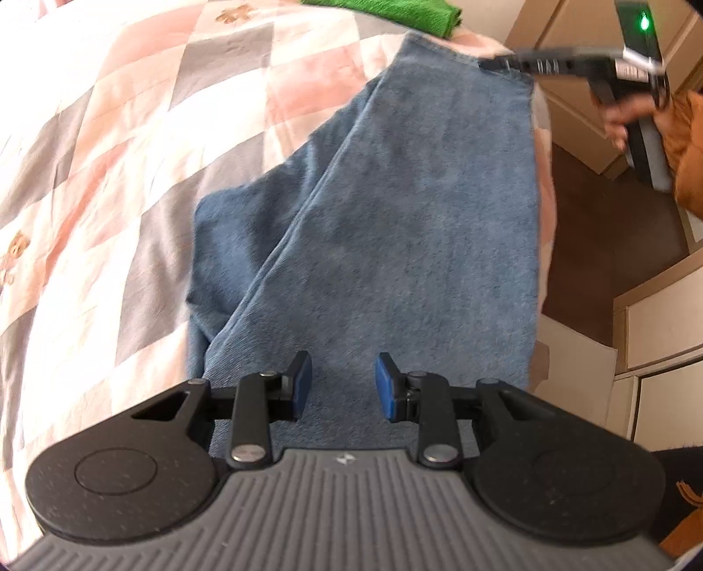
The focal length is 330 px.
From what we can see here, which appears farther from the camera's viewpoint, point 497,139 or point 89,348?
point 497,139

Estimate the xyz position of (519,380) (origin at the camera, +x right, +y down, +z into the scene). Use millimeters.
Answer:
(122, 72, 199)

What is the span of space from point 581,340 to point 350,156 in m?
1.112

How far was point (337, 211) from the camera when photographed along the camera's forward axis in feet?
0.770

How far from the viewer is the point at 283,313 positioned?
7.85 inches

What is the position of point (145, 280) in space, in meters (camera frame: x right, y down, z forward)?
(-0.157, 0.001, 0.221)

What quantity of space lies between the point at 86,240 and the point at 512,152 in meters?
0.416

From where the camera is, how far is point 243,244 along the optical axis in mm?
220

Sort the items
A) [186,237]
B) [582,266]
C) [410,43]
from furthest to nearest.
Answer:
[582,266]
[410,43]
[186,237]

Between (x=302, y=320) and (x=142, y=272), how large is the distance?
5.53 inches

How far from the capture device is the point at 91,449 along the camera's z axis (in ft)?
0.152

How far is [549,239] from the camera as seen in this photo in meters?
0.279

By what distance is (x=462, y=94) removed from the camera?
0.295 meters

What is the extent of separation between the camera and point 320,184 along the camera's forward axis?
0.245 metres

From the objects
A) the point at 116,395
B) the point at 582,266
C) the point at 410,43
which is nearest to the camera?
the point at 116,395

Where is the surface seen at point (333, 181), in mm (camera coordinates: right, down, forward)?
(-9, -74, 241)

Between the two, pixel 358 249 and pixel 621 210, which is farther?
pixel 621 210

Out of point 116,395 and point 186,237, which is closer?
point 116,395

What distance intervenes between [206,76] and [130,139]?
0.126 meters

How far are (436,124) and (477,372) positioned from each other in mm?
217

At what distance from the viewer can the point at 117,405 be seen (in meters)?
0.174

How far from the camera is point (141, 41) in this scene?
31.8 cm

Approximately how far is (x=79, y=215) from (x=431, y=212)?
1.110 feet
